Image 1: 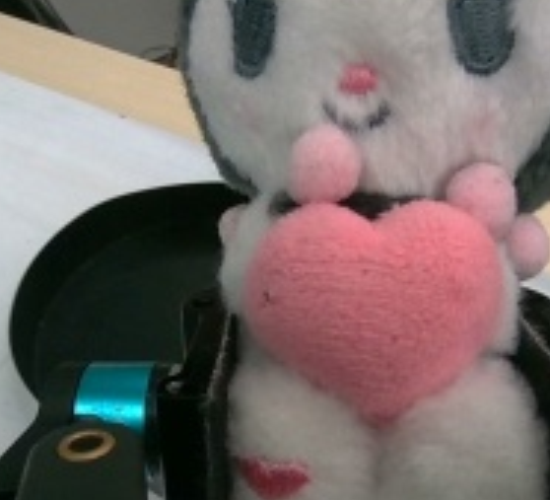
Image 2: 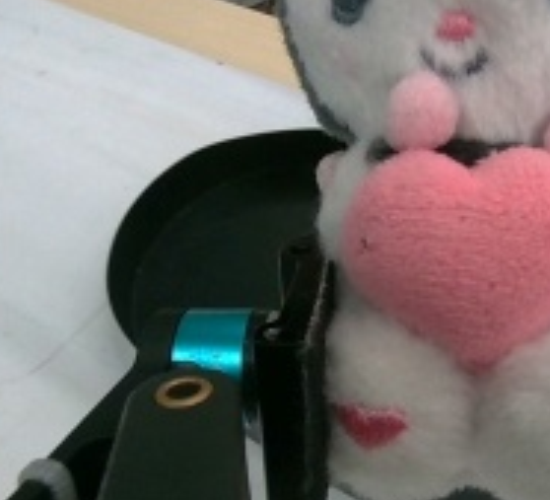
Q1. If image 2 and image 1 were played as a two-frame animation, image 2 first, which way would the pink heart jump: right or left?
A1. left

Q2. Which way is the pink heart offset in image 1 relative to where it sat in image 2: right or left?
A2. left

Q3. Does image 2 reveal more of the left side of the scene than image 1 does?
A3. yes

